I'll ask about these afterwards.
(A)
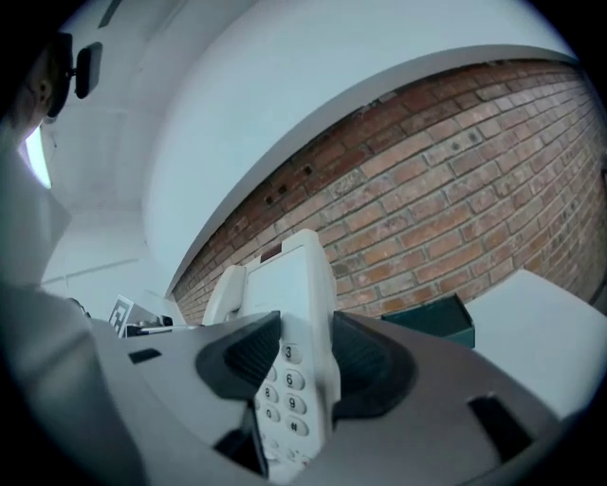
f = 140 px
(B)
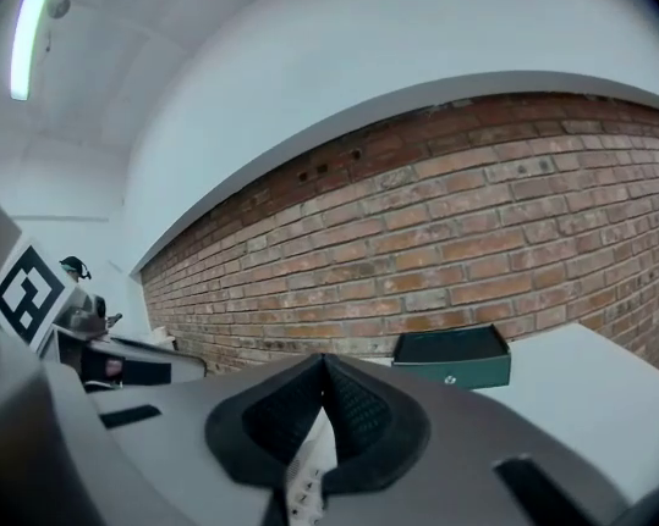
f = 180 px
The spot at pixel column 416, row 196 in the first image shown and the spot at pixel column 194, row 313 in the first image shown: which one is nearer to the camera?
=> The spot at pixel column 416, row 196 in the first image shown is nearer.
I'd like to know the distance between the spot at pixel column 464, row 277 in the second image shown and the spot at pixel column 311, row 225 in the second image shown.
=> It's about 47.7 cm.
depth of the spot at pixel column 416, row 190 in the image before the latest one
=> 33.4 cm from the camera.
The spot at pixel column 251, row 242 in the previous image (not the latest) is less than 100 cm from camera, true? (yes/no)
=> Yes
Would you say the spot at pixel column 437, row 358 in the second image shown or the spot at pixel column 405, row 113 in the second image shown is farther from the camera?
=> Farther: the spot at pixel column 405, row 113 in the second image shown
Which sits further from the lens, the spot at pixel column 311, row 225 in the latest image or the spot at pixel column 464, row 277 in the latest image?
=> It would be the spot at pixel column 311, row 225 in the latest image.
